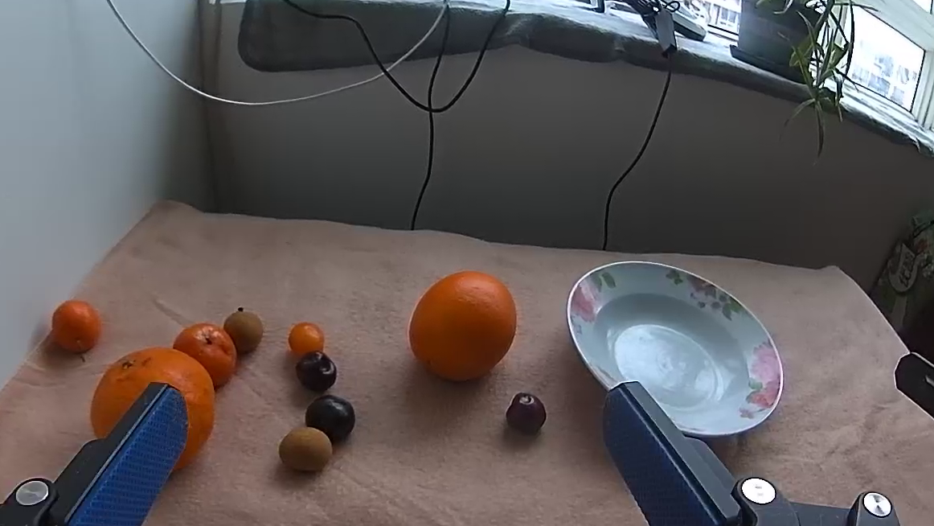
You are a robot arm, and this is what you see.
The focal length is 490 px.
How far does the camera sit from the flowered plate? Measure in centimeters. Digits only.
35.1
Camera-to-big orange at <465, 319> range? Measure in centimeters. Digits only.
28.3
What's the minimum gripper opening that fits around the big orange at <465, 319>? Measure in centimeters. Digits only.
6.9
In three-dimensional space, how far apart are the flowered plate at <661, 326> and the big orange at <465, 319>? Measure in centimeters. Digits only.
18.6
